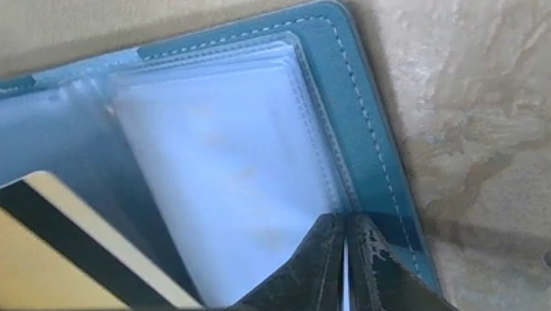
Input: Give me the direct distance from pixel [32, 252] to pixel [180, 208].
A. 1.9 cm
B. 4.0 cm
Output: B.
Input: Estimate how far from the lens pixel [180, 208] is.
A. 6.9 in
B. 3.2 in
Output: A.
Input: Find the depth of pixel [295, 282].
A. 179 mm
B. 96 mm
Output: B.
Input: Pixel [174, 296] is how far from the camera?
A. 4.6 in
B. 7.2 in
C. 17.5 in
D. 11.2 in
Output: B.
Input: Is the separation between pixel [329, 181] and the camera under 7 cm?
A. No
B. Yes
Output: A.
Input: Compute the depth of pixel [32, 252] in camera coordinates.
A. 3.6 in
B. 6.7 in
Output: B.
